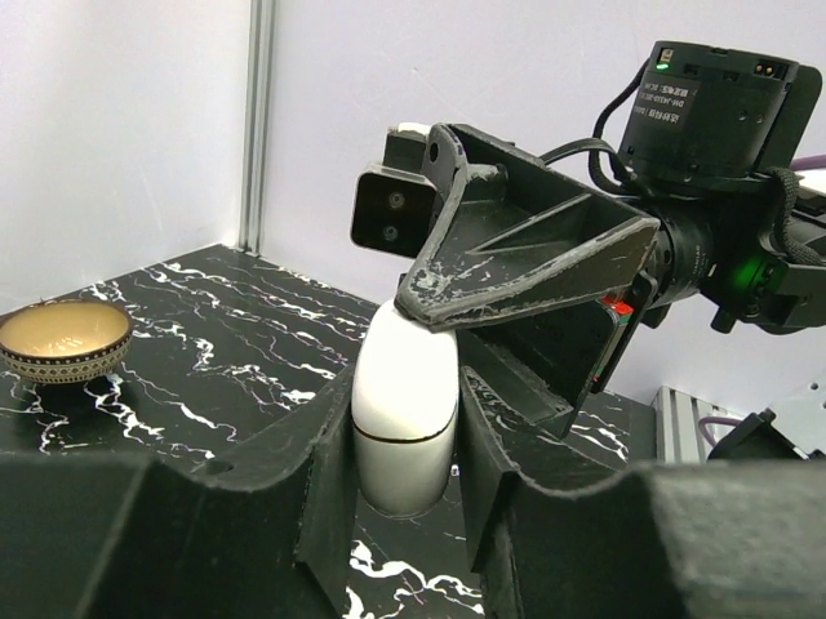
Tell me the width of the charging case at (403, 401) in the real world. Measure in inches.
0.9in
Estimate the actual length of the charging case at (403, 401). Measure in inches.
1.7in
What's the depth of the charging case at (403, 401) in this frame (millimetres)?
101mm
